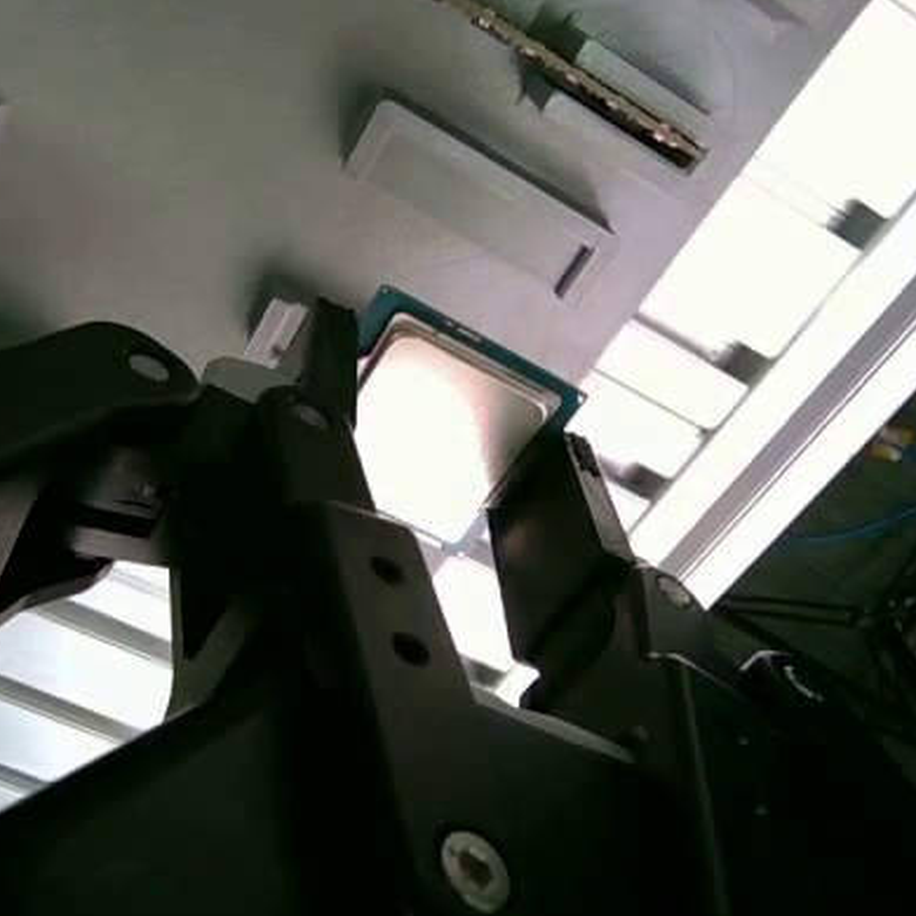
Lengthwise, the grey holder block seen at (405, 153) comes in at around 5.8 centimetres.
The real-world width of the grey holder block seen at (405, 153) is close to 1.6 centimetres.
